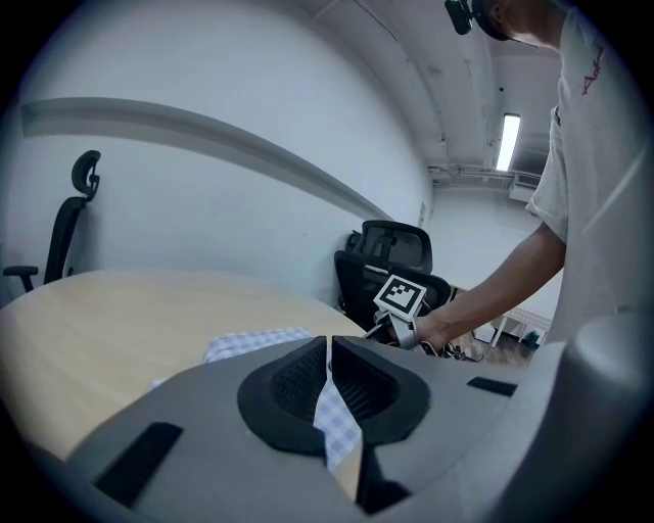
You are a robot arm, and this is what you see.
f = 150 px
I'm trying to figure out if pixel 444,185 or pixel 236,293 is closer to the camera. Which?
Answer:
pixel 236,293
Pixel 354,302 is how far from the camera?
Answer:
30.2in
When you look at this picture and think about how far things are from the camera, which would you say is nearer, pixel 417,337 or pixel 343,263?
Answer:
pixel 417,337
